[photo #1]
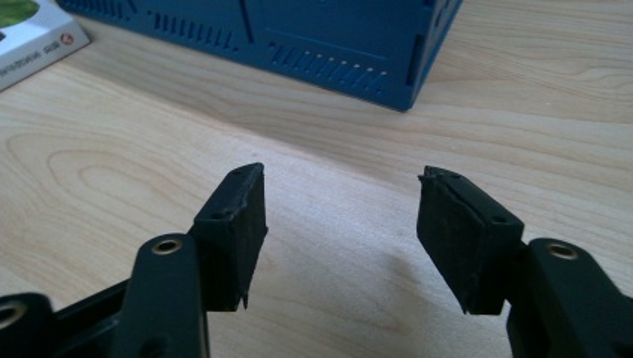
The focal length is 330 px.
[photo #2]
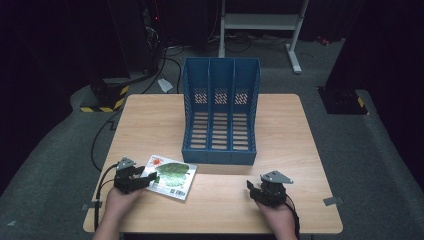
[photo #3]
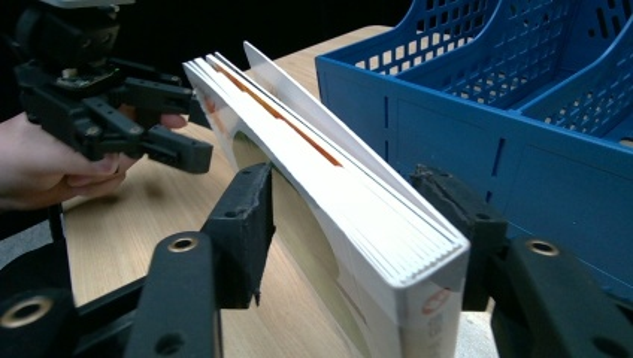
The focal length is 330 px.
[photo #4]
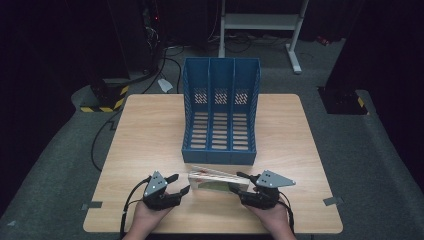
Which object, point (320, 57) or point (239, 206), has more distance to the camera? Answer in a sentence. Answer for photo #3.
Point (320, 57) is the farther one.
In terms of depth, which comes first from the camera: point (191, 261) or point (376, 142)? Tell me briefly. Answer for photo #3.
Closer: point (191, 261)
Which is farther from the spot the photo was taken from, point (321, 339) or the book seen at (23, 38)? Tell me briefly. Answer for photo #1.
Probably the book seen at (23, 38).
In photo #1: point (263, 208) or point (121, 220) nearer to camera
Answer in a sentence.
Point (263, 208) is closer.
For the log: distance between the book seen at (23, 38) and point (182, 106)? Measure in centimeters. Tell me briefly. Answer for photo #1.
Roughly 10.6cm in a straight line.
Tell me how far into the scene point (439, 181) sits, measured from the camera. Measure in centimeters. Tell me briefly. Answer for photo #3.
Around 9.3cm.
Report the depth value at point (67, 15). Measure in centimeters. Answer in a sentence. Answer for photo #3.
It's about 19.2cm away.
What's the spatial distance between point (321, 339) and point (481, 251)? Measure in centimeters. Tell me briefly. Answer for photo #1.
~6.2cm
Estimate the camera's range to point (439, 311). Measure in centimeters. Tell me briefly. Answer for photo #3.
Estimated at 7.6cm.
